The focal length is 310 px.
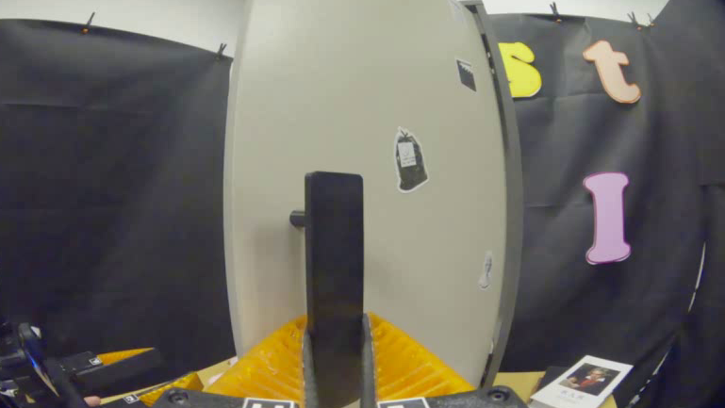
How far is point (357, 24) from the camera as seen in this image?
185 mm

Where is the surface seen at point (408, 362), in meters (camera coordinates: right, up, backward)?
(0.018, -0.065, -0.096)

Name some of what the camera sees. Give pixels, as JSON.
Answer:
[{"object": "book", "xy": [584, 388]}]

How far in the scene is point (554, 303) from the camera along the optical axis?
74.5cm

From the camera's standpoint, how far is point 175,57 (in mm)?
1053

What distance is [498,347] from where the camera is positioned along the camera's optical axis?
14.49 inches

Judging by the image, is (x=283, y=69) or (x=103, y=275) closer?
(x=283, y=69)

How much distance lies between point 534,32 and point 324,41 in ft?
3.672

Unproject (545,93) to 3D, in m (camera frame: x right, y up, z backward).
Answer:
(0.619, 0.409, -0.818)

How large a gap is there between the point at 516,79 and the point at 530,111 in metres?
0.144

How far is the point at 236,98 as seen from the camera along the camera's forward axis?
0.413ft

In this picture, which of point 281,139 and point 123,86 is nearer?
point 281,139

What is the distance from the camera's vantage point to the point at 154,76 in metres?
0.941

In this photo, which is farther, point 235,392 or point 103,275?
point 103,275

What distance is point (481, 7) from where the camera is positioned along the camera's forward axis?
399mm

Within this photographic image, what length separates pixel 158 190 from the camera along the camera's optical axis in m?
0.908

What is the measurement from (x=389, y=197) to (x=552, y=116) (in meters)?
0.914

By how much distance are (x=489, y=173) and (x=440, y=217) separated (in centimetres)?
14.0
